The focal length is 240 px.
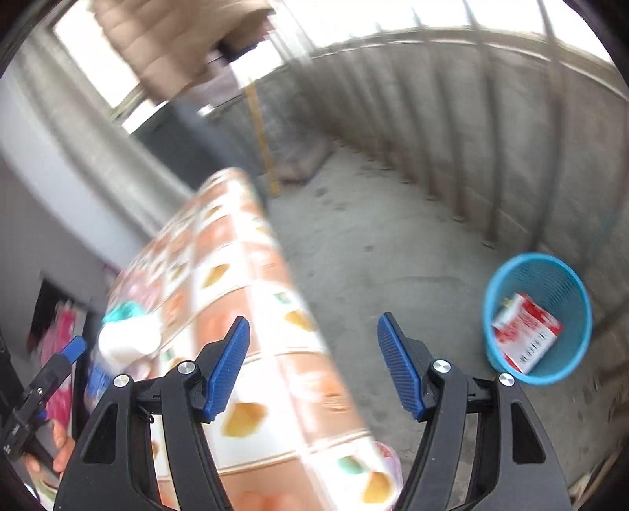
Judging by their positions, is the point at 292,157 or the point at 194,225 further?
the point at 292,157

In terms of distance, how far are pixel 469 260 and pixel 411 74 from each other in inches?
22.64

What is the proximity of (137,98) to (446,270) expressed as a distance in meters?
1.90

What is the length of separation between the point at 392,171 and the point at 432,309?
68.8cm

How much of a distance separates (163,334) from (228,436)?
0.21 metres

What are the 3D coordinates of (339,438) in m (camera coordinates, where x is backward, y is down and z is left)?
(-0.156, 0.145, -0.022)

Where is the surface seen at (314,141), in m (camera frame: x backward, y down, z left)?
(-1.258, -0.668, -0.011)

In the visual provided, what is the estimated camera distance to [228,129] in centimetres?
143.0

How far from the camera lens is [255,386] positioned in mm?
184

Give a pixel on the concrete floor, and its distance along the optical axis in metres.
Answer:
(393, 251), 0.777 metres

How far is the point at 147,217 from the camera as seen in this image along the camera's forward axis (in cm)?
90.1

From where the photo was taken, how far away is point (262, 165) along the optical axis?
1.67m

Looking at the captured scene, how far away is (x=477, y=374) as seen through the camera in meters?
0.44

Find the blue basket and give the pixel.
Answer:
(539, 314)

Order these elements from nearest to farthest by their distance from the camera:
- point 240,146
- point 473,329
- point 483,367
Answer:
point 483,367
point 473,329
point 240,146

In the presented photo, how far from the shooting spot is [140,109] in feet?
3.50

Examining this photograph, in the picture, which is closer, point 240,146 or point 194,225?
point 194,225

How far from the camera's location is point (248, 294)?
0.882ft

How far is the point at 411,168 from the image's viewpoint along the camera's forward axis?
2.925 feet
